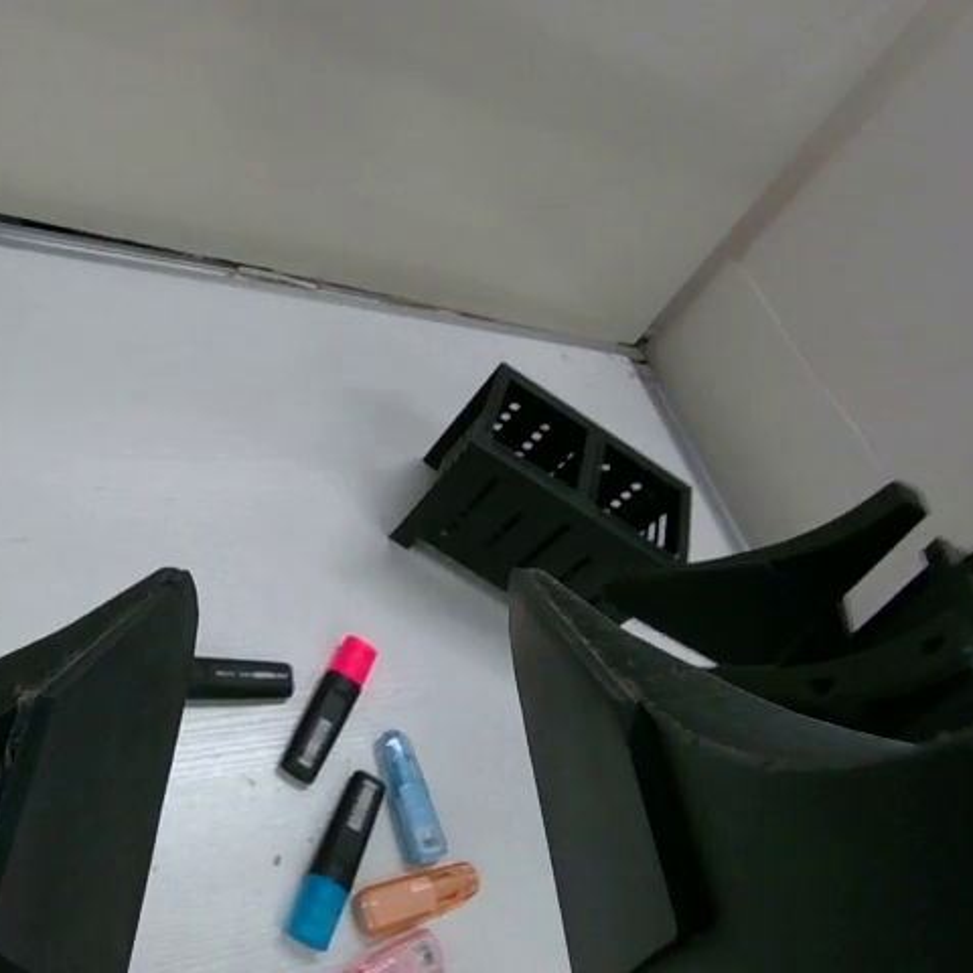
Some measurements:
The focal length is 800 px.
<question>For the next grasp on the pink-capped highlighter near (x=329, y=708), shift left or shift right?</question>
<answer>left</answer>
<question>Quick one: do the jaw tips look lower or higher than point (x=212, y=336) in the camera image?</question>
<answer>lower</answer>
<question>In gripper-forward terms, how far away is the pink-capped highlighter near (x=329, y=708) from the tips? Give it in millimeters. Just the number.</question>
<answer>133</answer>
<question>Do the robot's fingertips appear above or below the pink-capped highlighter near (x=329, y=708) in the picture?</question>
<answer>above</answer>
